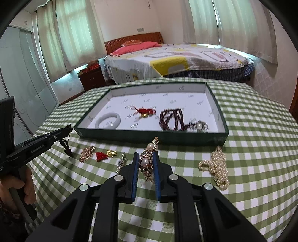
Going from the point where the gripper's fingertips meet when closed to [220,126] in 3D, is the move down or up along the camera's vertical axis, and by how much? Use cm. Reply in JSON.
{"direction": "up", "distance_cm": 4.0}

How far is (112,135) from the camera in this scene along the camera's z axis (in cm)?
22.0

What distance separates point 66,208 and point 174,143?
0.181 m

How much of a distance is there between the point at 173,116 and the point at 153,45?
2197 millimetres

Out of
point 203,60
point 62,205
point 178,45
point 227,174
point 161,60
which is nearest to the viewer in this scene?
point 62,205

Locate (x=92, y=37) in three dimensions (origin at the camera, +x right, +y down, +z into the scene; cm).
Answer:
(-107.2, -185.4, 157.9)

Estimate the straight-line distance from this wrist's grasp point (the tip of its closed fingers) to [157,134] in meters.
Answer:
0.065

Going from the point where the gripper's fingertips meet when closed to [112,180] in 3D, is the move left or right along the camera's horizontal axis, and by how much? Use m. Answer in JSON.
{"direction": "left", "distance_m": 0.024}

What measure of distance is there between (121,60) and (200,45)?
4.640ft

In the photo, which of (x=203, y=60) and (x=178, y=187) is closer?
(x=178, y=187)

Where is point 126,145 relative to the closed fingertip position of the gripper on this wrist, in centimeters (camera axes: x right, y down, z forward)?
(-3.7, -0.3, 9.1)

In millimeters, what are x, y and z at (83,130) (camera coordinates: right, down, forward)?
(-143, 5, 239)

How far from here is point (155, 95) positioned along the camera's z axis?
0.346 m

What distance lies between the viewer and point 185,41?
157.2 cm

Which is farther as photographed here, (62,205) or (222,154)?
(222,154)

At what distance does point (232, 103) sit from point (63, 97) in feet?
9.498

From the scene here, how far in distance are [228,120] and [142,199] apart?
239 millimetres

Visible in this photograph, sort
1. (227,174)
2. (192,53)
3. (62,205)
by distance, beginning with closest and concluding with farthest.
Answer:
(62,205)
(227,174)
(192,53)

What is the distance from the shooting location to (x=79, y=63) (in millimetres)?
1793

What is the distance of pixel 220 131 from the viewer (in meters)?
0.184

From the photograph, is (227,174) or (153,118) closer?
(227,174)

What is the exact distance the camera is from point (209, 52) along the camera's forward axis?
742 millimetres

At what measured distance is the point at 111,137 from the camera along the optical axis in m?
0.226

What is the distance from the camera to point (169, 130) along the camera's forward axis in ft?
0.724

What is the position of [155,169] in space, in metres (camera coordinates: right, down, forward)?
(0.009, 0.033, 0.089)

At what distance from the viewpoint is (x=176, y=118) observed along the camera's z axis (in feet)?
0.757

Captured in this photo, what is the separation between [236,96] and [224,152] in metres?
0.237
